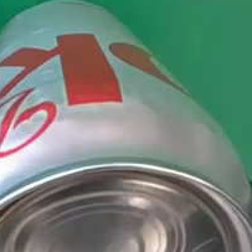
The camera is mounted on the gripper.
<question>Could you check if point 36,86 is closer to the camera than 0.2 m? Return JSON.</question>
<answer>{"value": true}</answer>
<question>Could you check if the silver Diet Coke can at 82,134 is closer to the camera than 0.035 m? Return JSON.</question>
<answer>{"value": false}</answer>
<question>Could you check if point 113,194 is closer to the camera than 0.036 m? Return JSON.</question>
<answer>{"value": false}</answer>
<question>Could you check if point 144,13 is closer to the camera than 0.27 m? Return JSON.</question>
<answer>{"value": true}</answer>
<question>Could you check if point 50,94 is closer to the camera than 0.071 m? Return JSON.</question>
<answer>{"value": false}</answer>
<question>Could you check if point 118,122 is closer to the camera than 0.11 m? Return JSON.</question>
<answer>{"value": true}</answer>
